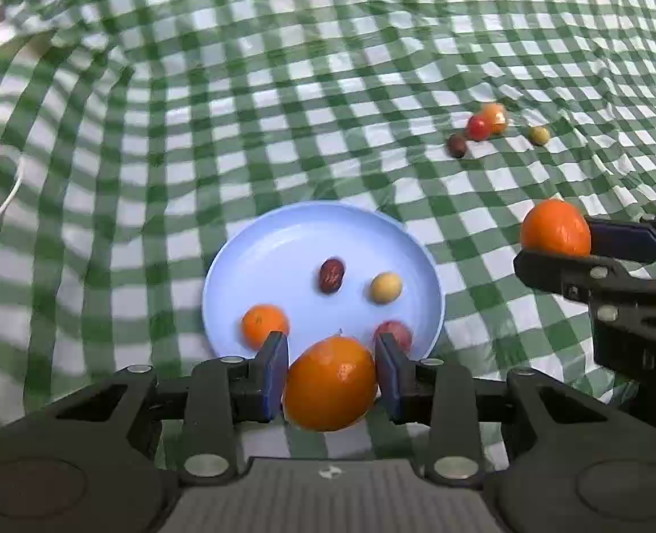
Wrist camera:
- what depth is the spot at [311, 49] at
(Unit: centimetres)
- 58.5cm.
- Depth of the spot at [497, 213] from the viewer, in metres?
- 0.428m.
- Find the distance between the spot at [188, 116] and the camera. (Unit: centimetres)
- 52.8cm.
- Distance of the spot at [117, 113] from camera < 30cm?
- No.
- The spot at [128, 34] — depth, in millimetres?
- 515mm.
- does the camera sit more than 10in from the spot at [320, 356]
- No.
